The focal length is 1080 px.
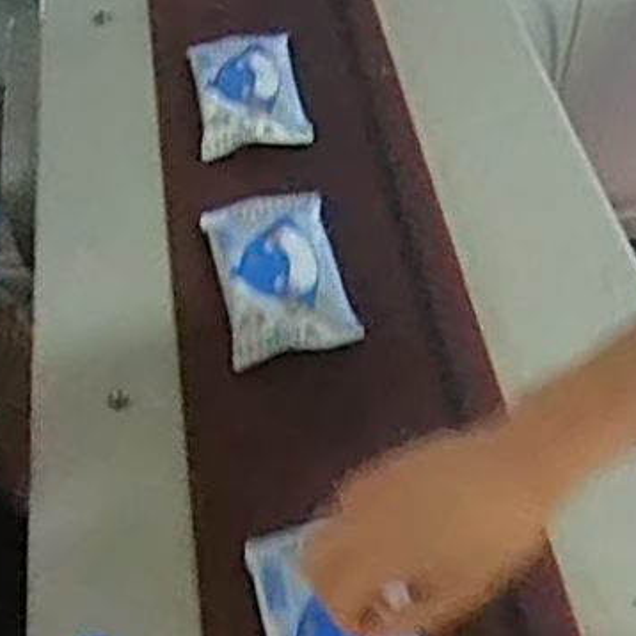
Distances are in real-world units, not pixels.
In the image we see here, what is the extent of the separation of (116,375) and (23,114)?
1.222 ft

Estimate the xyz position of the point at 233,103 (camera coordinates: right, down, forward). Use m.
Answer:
(-0.068, -0.171, 0.854)

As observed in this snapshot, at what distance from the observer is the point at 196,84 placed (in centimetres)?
89.3

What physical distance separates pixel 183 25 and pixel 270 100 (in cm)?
17.2

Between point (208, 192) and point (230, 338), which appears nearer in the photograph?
point (230, 338)

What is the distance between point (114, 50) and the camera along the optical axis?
986 mm

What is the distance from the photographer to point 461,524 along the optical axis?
0.503 metres

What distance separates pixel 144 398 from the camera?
0.704m

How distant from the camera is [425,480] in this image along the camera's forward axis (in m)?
0.513

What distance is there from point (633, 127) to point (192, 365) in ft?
4.081

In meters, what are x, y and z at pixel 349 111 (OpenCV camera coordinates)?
(0.025, -0.168, 0.872)

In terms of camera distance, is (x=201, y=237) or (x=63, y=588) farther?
(x=201, y=237)

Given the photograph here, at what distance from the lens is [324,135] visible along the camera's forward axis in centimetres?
84.9

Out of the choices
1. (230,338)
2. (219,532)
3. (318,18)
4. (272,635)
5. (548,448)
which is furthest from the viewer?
(318,18)

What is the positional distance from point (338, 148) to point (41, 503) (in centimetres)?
35.1

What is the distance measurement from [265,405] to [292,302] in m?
0.075

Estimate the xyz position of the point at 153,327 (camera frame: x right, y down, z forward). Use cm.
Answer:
(-11.1, 0.6, 72.4)

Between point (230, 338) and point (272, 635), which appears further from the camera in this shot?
point (230, 338)

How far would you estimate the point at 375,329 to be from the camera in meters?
0.707

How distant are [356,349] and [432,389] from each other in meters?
0.058

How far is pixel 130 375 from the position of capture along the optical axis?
0.709 meters

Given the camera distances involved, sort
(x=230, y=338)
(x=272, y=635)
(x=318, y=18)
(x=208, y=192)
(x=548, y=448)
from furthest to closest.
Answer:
(x=318, y=18)
(x=208, y=192)
(x=230, y=338)
(x=272, y=635)
(x=548, y=448)

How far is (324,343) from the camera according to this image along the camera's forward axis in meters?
0.704
